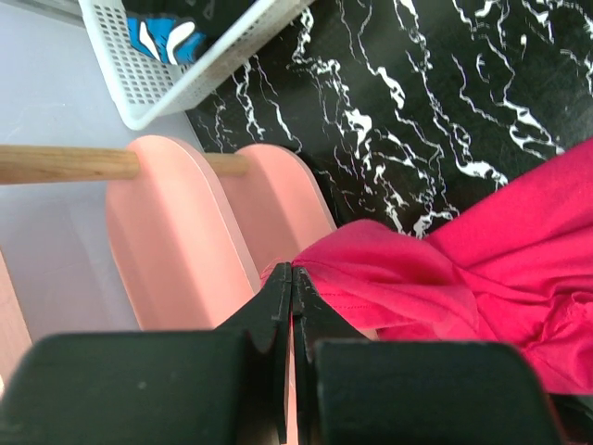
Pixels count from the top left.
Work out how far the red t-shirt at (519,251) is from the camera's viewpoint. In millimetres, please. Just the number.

344

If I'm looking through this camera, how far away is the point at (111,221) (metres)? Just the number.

0.39

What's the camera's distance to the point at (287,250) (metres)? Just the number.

0.47

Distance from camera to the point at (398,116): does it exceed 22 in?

nope

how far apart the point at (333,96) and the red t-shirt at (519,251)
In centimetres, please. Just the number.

27

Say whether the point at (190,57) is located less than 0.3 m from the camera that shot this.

nope

